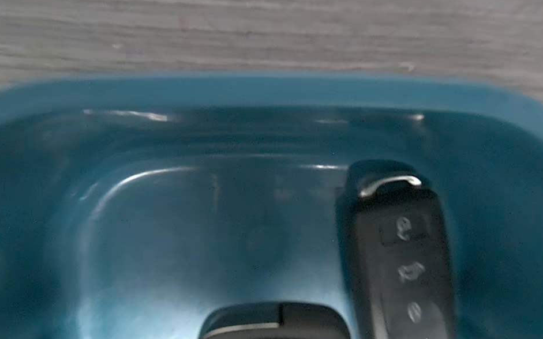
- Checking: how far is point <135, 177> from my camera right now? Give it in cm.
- 12.5 centimetres
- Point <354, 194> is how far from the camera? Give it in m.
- 0.124 metres
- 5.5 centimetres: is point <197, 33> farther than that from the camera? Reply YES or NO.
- YES
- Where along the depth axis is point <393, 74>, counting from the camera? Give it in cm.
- 13.8 centimetres
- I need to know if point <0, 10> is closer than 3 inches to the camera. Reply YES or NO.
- NO
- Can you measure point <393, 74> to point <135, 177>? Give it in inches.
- 3.6 inches
